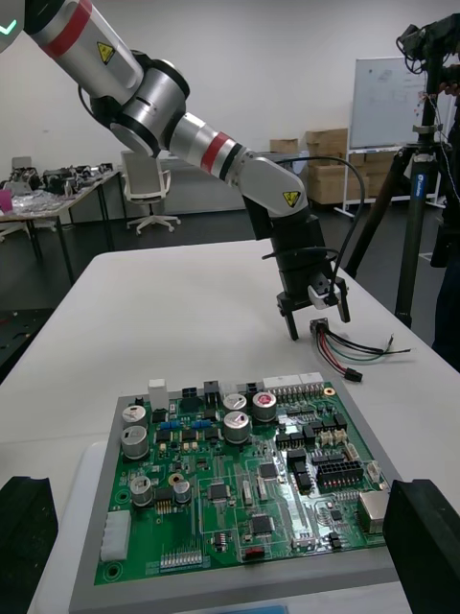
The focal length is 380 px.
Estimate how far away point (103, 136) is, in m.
4.83
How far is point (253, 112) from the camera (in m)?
4.89
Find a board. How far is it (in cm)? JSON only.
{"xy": [222, 528], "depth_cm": 21.0}
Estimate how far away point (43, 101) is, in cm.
461.5
